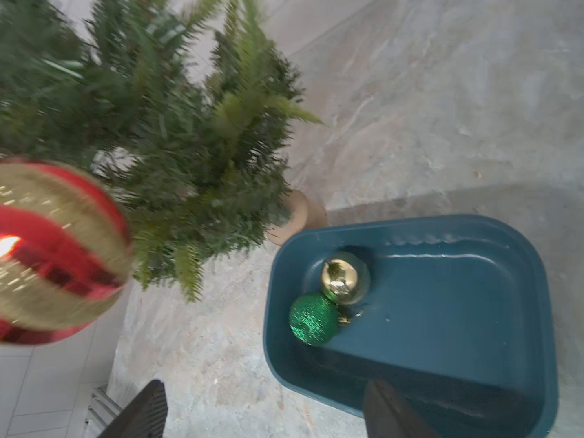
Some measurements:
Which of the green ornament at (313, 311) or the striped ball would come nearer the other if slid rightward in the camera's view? the striped ball
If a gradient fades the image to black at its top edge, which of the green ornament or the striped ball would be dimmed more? the striped ball
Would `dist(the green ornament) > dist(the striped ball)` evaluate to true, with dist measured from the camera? yes
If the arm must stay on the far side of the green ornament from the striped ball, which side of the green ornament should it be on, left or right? right
